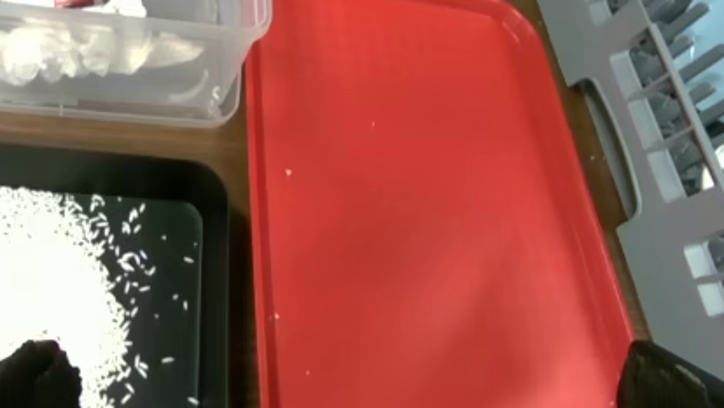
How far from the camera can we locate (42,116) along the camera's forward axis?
35.7 cm

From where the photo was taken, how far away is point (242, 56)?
0.337 meters

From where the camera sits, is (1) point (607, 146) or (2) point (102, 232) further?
(1) point (607, 146)

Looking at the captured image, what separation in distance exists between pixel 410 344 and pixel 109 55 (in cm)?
26.4

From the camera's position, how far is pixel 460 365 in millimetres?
400

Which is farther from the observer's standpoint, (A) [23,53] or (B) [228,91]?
(B) [228,91]

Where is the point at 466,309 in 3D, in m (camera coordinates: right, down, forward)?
(0.075, 0.076, 0.421)

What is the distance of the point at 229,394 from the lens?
0.335 meters

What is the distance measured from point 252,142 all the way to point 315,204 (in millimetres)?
62

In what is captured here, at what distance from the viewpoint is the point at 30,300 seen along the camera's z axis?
31.1 centimetres

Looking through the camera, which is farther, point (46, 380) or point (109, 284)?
point (109, 284)

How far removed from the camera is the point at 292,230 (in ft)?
1.286

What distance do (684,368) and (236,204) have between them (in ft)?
1.088

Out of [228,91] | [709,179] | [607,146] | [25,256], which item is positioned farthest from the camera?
[607,146]

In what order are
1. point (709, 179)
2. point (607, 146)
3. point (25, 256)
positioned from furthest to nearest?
point (607, 146), point (709, 179), point (25, 256)

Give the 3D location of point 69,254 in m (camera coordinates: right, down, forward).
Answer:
(-0.171, 0.029, 0.328)

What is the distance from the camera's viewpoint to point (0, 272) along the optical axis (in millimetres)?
310

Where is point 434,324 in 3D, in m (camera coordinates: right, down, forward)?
(0.051, 0.084, 0.405)

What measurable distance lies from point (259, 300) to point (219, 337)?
0.116 feet

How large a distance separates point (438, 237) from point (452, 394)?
0.113 m

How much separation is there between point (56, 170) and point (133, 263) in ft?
0.231

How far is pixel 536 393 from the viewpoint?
415mm

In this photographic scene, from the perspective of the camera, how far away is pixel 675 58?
1.917 feet
